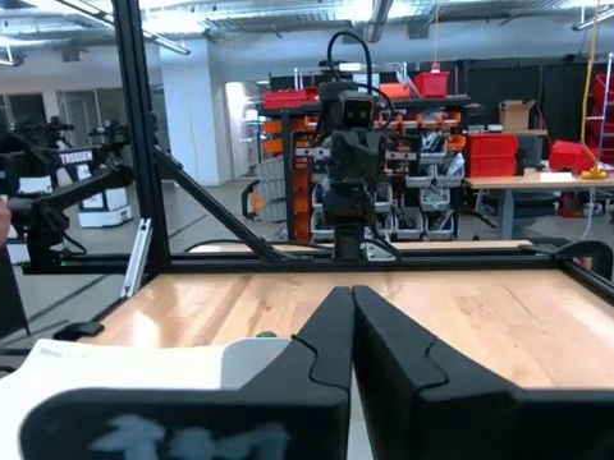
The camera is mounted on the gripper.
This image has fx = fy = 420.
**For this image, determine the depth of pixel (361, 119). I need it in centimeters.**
59.0 centimeters

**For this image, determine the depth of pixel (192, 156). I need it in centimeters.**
500.4 centimeters

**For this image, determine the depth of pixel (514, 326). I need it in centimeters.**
50.7 centimeters

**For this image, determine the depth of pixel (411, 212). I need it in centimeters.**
218.3 centimeters

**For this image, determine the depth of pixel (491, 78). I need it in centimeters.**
355.7 centimeters

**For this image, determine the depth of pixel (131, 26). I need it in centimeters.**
67.5 centimeters

